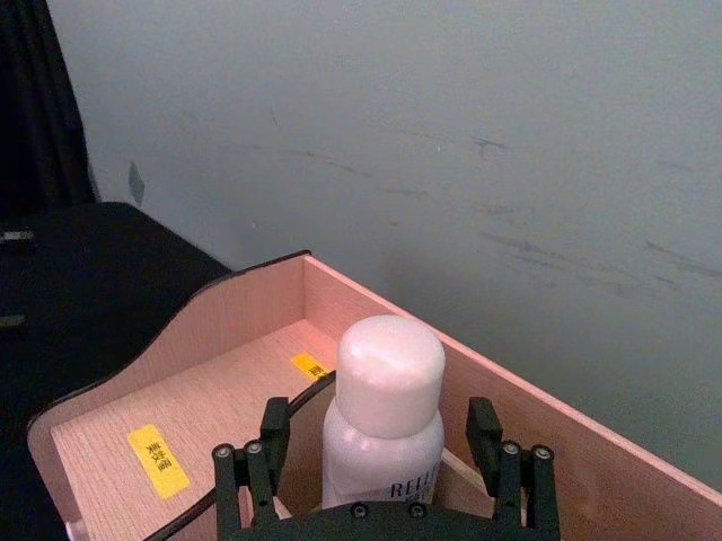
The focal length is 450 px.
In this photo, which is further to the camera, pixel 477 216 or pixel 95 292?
pixel 95 292

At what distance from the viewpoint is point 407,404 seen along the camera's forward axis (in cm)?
13.3

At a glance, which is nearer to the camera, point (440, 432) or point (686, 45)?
point (440, 432)

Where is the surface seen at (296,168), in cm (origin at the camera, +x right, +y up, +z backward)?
(-5.9, 9.8, -42.3)

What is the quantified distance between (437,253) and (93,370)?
12.88 inches

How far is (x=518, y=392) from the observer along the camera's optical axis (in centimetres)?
20.9

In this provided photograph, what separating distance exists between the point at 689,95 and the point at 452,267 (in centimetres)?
17.2

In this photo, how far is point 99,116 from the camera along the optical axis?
2.436 feet

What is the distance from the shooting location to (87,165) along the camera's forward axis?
0.867 metres

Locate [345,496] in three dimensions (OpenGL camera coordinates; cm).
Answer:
(-0.4, -8.1, -15.9)

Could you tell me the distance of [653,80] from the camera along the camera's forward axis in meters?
0.210

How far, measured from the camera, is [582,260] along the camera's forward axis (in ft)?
0.861

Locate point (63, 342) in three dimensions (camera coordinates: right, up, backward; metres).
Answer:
(-0.291, -0.071, -0.436)

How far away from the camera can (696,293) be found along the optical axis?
227 millimetres

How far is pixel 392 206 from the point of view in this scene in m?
0.354

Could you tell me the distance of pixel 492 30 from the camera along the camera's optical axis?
254 millimetres

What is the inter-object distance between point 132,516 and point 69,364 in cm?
26.8

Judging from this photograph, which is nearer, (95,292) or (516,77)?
(516,77)

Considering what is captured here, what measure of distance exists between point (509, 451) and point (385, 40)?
27.7 centimetres

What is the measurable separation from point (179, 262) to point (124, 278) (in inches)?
2.81

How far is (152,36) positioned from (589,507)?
0.622 m

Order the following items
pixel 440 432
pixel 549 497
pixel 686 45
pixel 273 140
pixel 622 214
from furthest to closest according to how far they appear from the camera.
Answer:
pixel 273 140 > pixel 622 214 > pixel 686 45 > pixel 440 432 > pixel 549 497

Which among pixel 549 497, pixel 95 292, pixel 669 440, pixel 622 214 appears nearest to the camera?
pixel 549 497
